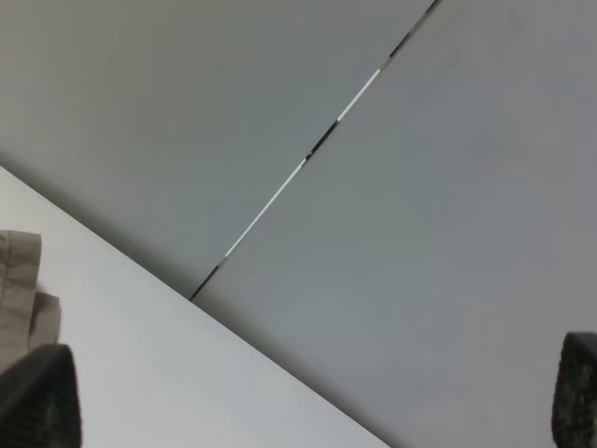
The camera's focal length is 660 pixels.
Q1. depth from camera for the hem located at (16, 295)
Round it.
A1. about 0.48 m

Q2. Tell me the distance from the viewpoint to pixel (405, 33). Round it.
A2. about 0.45 m

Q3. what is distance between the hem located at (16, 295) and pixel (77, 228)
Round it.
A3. about 0.10 m

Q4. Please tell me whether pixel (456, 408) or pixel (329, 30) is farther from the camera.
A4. pixel (456, 408)

